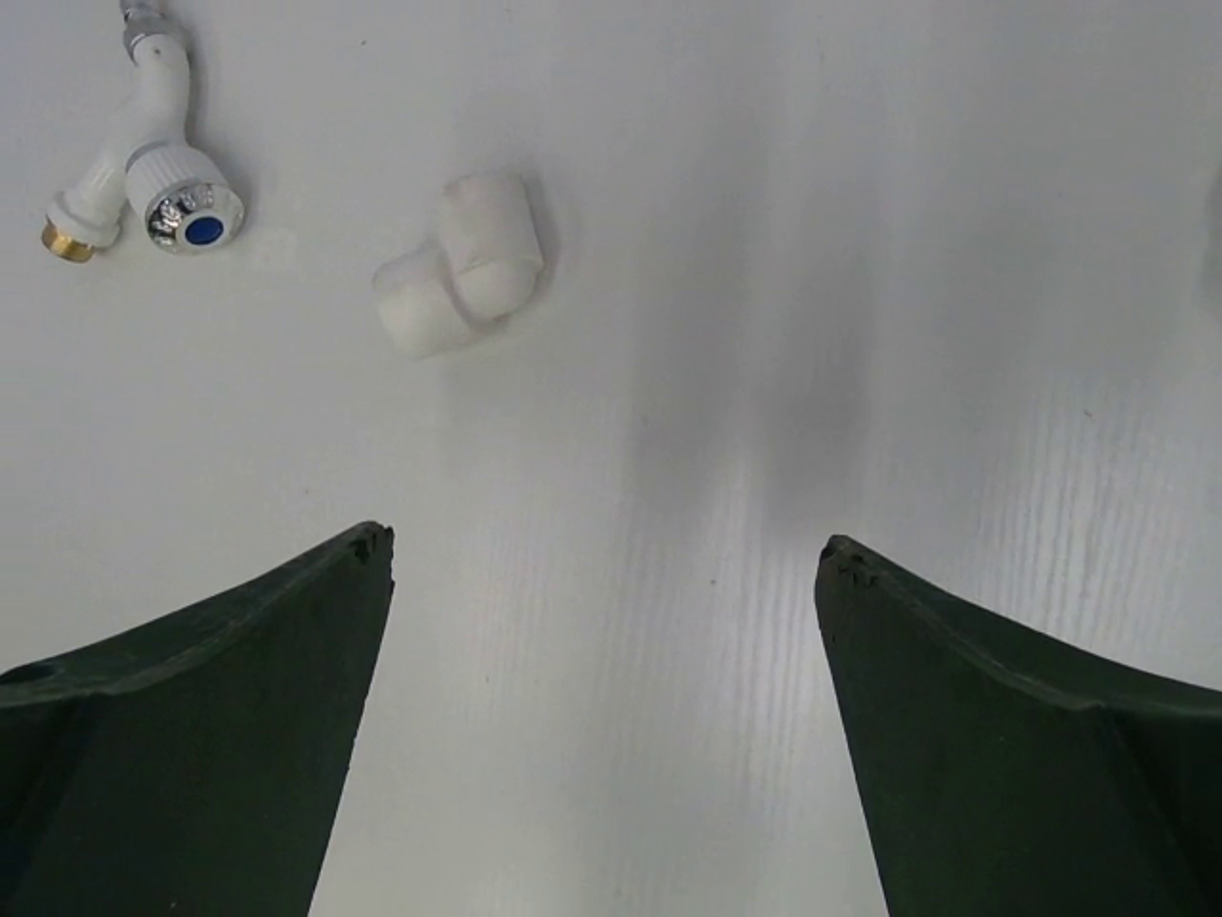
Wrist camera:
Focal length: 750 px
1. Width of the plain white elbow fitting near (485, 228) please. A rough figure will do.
Best guess: 0.03 metres.
